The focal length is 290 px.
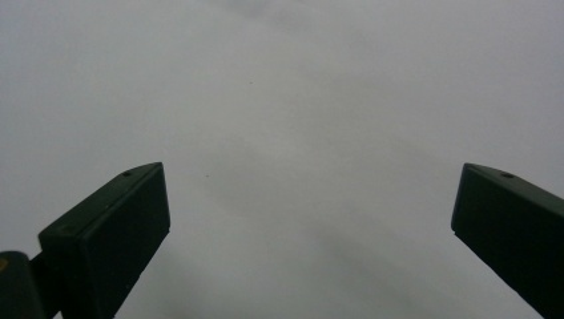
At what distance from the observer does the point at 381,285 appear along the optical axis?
0.145 m

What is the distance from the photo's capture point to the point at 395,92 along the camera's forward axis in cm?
19.3

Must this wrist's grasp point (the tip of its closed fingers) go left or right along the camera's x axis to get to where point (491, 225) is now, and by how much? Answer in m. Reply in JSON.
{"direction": "right", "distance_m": 0.049}

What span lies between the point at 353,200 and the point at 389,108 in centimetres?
6.8

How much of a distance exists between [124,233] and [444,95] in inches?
7.73

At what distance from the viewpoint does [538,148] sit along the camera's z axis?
0.166 m

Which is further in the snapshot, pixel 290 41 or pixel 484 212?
pixel 290 41

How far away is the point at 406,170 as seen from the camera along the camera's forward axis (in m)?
0.169

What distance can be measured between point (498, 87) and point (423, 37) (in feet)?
0.200

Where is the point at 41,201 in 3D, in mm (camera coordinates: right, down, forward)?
(-159, 28, 190)

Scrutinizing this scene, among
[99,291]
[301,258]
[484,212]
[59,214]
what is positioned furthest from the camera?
[59,214]

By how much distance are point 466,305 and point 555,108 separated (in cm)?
13.3

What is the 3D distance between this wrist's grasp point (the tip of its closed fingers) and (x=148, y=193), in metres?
0.056

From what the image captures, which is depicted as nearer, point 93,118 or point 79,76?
point 93,118

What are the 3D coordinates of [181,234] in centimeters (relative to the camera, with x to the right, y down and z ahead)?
(-5.8, 4.4, 16.9)

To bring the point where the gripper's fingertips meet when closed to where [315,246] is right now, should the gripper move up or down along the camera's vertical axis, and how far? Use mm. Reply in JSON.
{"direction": "down", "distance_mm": 41}

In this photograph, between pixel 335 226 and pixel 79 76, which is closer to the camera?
pixel 335 226

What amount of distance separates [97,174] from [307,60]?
0.549 feet

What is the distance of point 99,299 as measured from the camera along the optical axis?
0.199 ft

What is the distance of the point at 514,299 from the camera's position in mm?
136

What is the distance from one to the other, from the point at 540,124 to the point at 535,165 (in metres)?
0.029

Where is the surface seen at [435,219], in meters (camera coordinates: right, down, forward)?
(0.083, 0.033, 0.155)

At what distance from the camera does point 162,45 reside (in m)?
0.240

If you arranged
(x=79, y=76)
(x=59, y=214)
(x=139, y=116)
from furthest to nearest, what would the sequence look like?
(x=79, y=76) → (x=139, y=116) → (x=59, y=214)

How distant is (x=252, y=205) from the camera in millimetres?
171

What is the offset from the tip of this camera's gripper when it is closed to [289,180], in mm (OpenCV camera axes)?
(-4, 6, 63)

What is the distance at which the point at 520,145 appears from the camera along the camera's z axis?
0.167 metres
